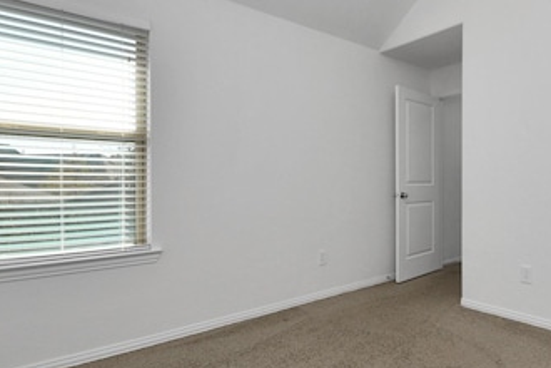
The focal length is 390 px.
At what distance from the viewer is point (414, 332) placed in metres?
2.48

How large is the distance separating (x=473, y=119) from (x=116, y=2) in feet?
8.31

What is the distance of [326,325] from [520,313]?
4.58 ft

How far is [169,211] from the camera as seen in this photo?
2.82 m

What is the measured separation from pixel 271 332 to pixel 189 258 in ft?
2.46

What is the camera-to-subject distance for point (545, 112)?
2.30 metres

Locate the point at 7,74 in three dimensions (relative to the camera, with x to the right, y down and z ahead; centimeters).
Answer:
(-131, -57, 244)

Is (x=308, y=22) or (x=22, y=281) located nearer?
(x=22, y=281)

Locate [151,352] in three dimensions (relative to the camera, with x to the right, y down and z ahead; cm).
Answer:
(-69, 102, 263)

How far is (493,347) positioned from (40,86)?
2978mm

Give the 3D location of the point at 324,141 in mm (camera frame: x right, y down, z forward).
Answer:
(482, -381, 3458)

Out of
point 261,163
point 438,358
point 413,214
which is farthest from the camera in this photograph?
point 413,214

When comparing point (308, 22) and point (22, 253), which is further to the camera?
point (308, 22)

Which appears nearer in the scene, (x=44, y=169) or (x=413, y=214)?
(x=44, y=169)

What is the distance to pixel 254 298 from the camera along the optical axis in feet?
10.3

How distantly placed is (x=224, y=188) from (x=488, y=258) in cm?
205

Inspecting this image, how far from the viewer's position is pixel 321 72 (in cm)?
344

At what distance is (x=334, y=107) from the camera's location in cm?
351

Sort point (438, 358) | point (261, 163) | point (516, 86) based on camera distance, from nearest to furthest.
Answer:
point (438, 358), point (516, 86), point (261, 163)

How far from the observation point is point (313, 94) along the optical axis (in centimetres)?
339

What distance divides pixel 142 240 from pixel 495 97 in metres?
2.65

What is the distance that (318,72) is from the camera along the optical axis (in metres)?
3.42

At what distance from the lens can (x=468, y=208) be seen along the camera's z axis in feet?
9.29
